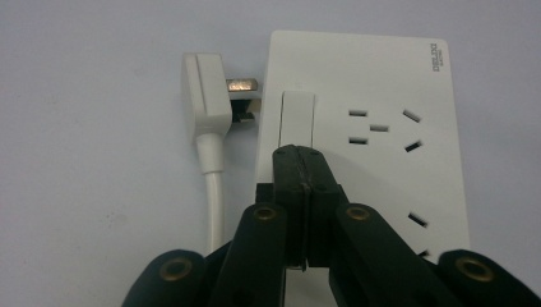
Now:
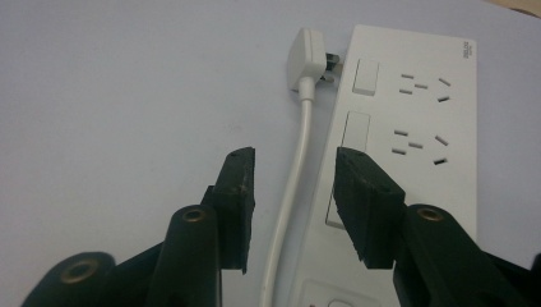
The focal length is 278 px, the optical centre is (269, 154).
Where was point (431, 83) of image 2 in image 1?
[394, 121]
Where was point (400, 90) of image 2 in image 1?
[349, 139]
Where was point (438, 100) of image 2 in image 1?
[405, 149]
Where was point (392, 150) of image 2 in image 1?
hidden
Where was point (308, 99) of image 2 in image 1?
[212, 171]
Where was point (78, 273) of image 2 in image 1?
on the gripper
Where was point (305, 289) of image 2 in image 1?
out of view
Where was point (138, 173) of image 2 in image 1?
out of view
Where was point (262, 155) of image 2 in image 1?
hidden
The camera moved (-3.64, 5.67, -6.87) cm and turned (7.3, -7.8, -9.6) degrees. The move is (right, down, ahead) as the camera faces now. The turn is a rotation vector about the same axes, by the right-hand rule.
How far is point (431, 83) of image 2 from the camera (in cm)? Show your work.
Match in image 1: (394, 121)
Lens distortion: small
Without the rotation = (394, 121) rotated by (-7.3, 7.8, 9.6) degrees = (443, 181)
Parallax in y = 181 - 83 = 98 px
Pixels from centre = 181 - 154 = 27 px
Depth = (focal length * move down - pixels from centre * move ahead) / parallax = (278 * 5.67 - 27 * (-6.87)) / 98 = (1576.26 - (-185.49)) / 98 = 1761.75 / 98 = 18.0 cm
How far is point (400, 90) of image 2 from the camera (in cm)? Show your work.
Match in image 1: (349, 139)
Lens distortion: small
Without the rotation = (349, 139) rotated by (-7.3, 7.8, 9.6) degrees = (391, 192)
Parallax in y = 192 - 90 = 102 px
Pixels from centre = 192 - 154 = 38 px
Depth = (focal length * move down - pixels from centre * move ahead) / parallax = (278 * 5.67 - 38 * (-6.87)) / 102 = (1576.26 - (-261.06)) / 102 = 1837.32 / 102 = 18.0 cm
